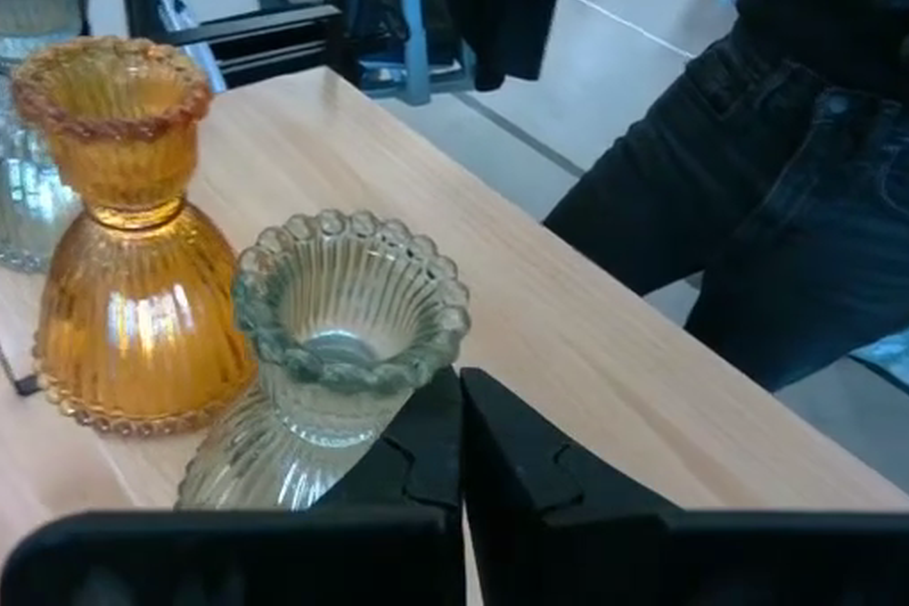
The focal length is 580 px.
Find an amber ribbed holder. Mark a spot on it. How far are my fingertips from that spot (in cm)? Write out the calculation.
Where the fingertips would meet: at (459, 391), depth ≈ 11.0 cm
Amber ribbed holder: at (131, 270), depth ≈ 14.5 cm
Forward = object depth − fingertip depth = 14.5 − 11.0 = 3.5 cm
Right of the fingertips ≈ -7.9 cm
Down from the fingertips ≈ -2.4 cm
Straight-line distance = √(forward² + right² + down²) = √(3.5² + (-7.9)² + (-2.4)²) = 9.0 cm
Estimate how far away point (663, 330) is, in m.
0.230
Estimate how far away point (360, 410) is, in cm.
9.8
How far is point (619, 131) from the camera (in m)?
2.443
